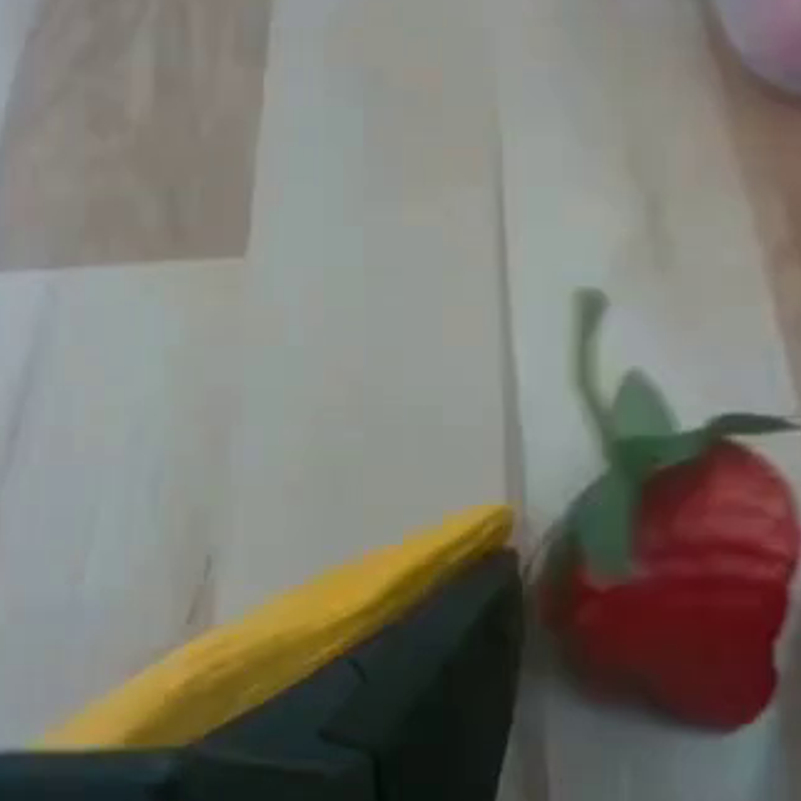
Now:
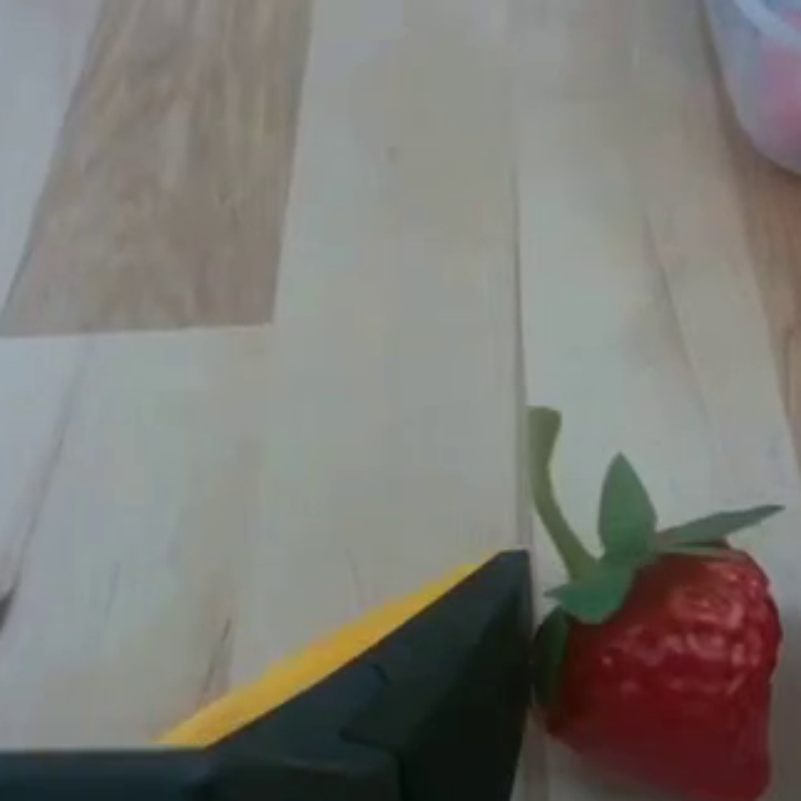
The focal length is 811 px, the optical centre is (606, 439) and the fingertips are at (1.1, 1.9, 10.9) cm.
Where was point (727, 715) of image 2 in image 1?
[739, 626]
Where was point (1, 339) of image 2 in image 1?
out of view
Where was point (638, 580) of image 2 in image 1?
[647, 494]
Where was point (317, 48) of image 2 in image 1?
out of view
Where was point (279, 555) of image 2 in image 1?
[260, 491]
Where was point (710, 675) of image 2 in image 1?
[724, 584]
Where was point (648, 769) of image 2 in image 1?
[648, 681]
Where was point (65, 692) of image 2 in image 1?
[45, 632]
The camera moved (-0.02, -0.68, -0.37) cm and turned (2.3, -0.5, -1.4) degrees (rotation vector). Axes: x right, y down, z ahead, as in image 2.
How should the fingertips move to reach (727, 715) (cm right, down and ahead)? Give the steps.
Same point in image 1: (739, 626)
Lens distortion: small
With the camera's turn undone = (739, 626) rotated by (-2.3, 0.5, 1.4) degrees = (743, 664)
Disparity in y = 664 - 715 = -51 px
Pixels from centre = 664 - 439 = 225 px
Depth = (focal length * move down - pixels from centre * move ahead) / disparity = (811 * (-0.68) - 225 * (-0.37)) / (-51) = (-551.48 - (-83.25)) / (-51) = -468.23 / (-51) = 9.2 cm
Right of the camera = (x - centre x) * depth / focal length = (727 - 606) * 9.2 / 811 = 1.4 cm
Down from the camera = (y - centre y) * depth / focal length = (715 - 439) * 9.2 / 811 = 3.1 cm
Offset = (right, down, depth) - fingertips = (1.4, 3.1, 9.2) - (1.1, 1.9, 10.9) = (0.3, 1.2, -1.7) cm
Would closing now pinch that exact spot? yes
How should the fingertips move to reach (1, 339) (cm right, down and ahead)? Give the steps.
Same point in image 1: out of view, so can't triangulate
Depth by eye: about 13.7 cm
Right of the camera: about -10.4 cm
Down from the camera: about -1.7 cm
Offset = (right, down, depth) - fingertips = (-10.4, -1.7, 13.7) - (1.1, 1.9, 10.9) = (-11.5, -3.6, 2.8) cm
Would closing now pinch that exact spot? no
